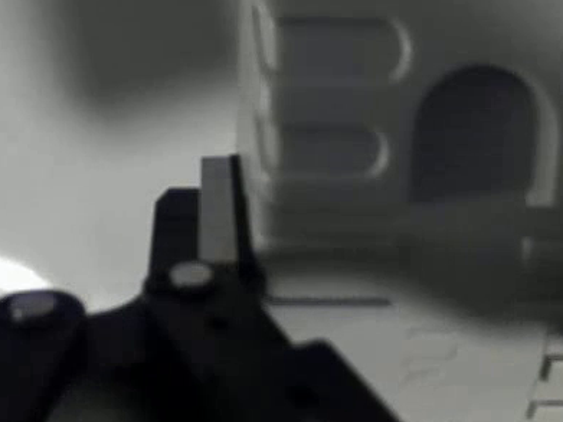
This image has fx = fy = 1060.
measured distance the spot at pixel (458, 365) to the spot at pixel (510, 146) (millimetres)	34
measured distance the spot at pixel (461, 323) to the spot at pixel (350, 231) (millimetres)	22
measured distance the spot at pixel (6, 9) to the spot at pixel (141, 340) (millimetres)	189
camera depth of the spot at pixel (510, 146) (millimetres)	133
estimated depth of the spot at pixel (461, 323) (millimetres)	145
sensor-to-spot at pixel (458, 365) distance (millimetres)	149
